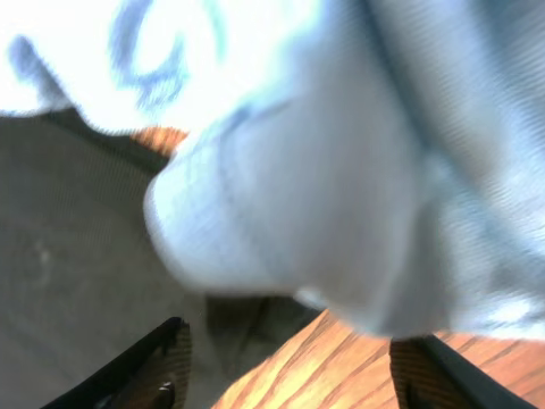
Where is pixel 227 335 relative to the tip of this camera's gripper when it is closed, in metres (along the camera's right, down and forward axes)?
(-0.020, 0.011, 0.034)

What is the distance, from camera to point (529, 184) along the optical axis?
0.06m

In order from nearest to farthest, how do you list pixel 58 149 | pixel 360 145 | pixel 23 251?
1. pixel 360 145
2. pixel 58 149
3. pixel 23 251

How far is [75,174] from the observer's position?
4.02 inches

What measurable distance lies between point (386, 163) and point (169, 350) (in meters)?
0.06

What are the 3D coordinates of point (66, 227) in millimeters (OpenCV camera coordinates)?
(-64, 7, 117)

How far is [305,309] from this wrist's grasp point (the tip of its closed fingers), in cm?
1.9

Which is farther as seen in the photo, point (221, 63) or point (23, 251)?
point (23, 251)

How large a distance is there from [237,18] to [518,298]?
0.246 ft

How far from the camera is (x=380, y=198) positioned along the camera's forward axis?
0.212 ft

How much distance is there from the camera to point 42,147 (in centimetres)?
9.8

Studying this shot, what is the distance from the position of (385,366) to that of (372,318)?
0.195 ft

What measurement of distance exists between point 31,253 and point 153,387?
8.3cm

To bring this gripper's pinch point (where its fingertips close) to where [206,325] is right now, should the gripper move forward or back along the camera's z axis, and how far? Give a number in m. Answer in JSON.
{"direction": "forward", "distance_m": 0.034}

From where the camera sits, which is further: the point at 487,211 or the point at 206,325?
the point at 206,325

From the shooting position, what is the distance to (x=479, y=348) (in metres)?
0.11

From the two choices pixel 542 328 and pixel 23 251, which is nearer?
pixel 542 328

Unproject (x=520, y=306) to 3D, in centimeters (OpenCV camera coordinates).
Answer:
(4.9, 2.0, 6.9)

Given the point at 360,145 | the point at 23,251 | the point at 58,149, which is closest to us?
the point at 360,145

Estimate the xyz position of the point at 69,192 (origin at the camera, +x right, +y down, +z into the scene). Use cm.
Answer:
(-5.8, -0.3, 10.7)

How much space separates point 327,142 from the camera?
59 millimetres

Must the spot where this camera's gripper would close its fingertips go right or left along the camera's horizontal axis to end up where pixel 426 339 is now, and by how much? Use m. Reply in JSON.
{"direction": "right", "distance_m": 0.029}

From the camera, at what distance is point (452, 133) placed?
5.6cm

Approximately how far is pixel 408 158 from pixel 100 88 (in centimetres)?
5.4

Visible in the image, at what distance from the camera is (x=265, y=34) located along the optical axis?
0.07m

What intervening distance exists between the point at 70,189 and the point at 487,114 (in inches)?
4.08

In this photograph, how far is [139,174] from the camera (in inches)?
3.84
